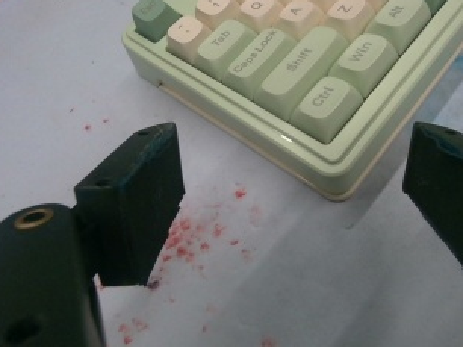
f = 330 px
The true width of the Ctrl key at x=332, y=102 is 2 cm.
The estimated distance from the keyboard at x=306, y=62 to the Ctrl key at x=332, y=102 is 2 cm.
